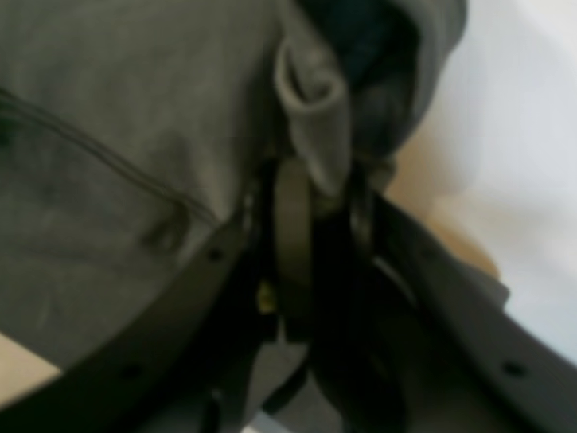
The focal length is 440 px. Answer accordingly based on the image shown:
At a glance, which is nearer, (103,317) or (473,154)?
(473,154)

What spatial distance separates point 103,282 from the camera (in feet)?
0.576

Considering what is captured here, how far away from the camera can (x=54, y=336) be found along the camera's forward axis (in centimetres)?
18.8

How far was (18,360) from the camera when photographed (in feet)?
0.734

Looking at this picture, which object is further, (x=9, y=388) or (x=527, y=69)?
(x=9, y=388)

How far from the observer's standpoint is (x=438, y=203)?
138 millimetres

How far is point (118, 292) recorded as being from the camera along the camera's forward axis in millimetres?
175

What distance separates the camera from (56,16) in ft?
0.472

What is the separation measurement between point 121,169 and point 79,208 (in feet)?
0.089

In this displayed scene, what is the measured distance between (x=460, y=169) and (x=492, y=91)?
0.024 m

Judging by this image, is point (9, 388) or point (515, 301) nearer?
point (515, 301)

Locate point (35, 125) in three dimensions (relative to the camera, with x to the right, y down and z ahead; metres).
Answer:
(-0.089, -0.032, 0.161)

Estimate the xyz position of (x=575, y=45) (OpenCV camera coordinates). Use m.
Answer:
(0.077, -0.046, 0.113)

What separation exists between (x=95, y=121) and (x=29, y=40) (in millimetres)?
33

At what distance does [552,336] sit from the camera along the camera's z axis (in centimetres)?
14.2

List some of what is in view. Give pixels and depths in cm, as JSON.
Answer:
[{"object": "T-shirt", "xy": [67, 100], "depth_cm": 15.3}]

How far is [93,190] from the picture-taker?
16.3 cm

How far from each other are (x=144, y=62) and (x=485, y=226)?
0.120 metres
